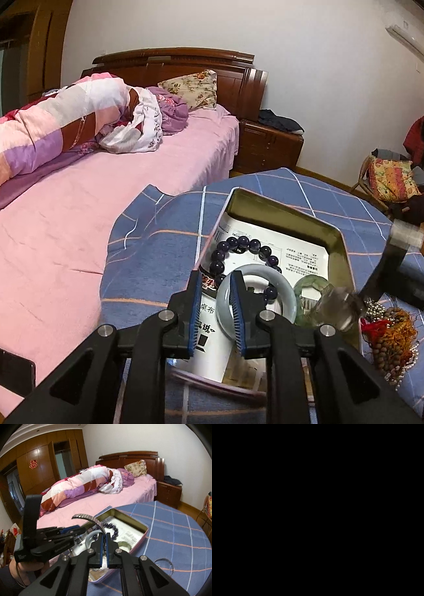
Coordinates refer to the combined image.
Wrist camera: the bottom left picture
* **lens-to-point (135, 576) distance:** 0.05 meters
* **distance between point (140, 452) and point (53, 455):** 2.38 meters
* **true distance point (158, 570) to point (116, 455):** 2.33 meters
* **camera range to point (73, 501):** 0.87 meters
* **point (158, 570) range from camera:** 0.04 meters
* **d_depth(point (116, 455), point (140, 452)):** 0.48 meters
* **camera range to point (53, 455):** 1.60 meters
